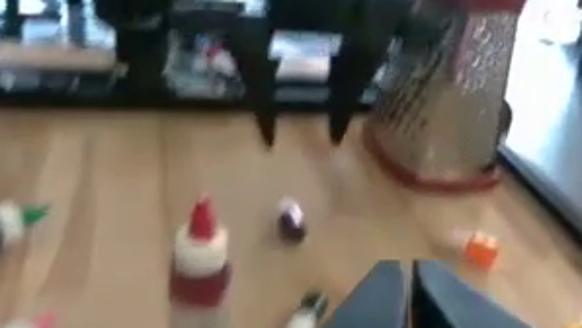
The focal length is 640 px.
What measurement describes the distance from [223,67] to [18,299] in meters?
0.392

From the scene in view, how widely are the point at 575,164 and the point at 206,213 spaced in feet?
8.412

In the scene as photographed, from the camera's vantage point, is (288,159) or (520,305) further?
(288,159)

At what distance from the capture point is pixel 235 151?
2.082ft

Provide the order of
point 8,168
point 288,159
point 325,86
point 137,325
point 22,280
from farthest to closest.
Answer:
point 325,86 > point 288,159 > point 8,168 > point 22,280 > point 137,325

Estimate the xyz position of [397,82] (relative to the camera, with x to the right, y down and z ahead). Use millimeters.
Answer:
(107, -81, 631)

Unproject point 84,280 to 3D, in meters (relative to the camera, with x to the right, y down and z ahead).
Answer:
(-0.140, 0.080, 0.450)

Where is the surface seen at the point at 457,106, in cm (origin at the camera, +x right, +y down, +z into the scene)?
(15.5, -5.4, 57.8)

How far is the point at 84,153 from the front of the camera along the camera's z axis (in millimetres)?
603

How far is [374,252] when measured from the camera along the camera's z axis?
512 millimetres

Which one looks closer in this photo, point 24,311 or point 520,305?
point 24,311

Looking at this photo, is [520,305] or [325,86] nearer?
[520,305]

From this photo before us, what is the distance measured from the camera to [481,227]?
0.562m

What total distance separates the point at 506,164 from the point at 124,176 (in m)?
0.387

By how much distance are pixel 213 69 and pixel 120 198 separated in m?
0.242

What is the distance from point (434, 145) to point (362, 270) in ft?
0.540

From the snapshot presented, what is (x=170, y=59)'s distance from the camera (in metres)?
0.706

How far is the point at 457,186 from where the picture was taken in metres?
0.607

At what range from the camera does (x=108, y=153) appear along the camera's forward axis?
23.93 inches

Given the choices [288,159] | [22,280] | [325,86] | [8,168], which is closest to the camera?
[22,280]

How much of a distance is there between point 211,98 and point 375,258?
0.286 metres

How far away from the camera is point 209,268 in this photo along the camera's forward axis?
342 millimetres

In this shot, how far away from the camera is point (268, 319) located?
1.421 ft
